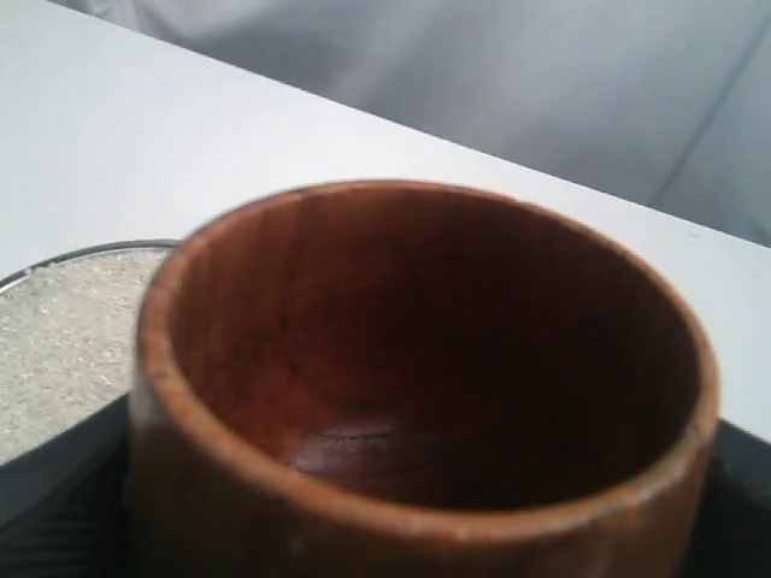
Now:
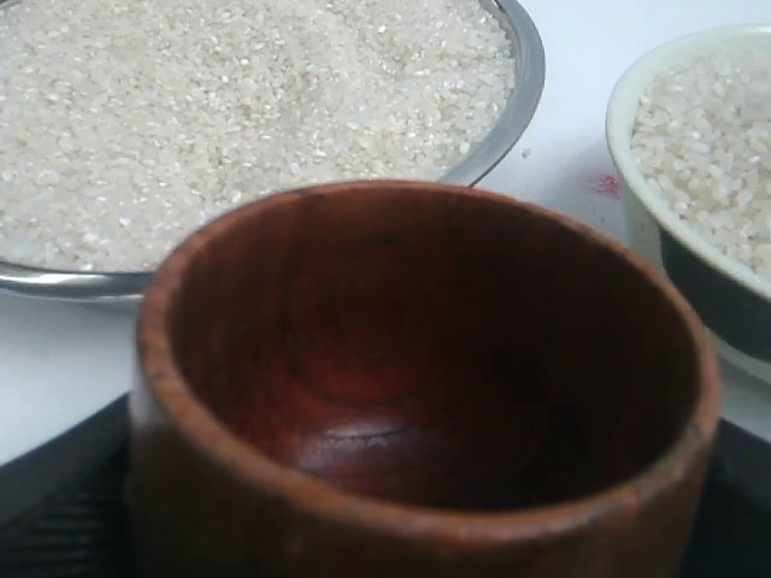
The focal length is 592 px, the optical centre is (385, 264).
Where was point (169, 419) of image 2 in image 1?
on the gripper
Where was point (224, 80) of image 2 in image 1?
hidden
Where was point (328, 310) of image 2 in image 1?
moved
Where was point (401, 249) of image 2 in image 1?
moved
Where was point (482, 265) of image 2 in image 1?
moved
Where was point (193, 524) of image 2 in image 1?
on the gripper
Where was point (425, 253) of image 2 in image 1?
moved
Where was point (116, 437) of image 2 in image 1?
on the gripper
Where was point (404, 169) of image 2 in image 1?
hidden
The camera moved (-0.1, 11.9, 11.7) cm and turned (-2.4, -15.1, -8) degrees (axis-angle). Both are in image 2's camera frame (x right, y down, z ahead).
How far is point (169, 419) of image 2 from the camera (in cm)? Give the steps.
Same point in image 1: it moves with the camera, so can't triangulate
Estimated depth ≈ 6.2 cm
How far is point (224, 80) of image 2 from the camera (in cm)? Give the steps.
Same point in image 1: hidden, so can't triangulate
Estimated depth ≈ 22.4 cm
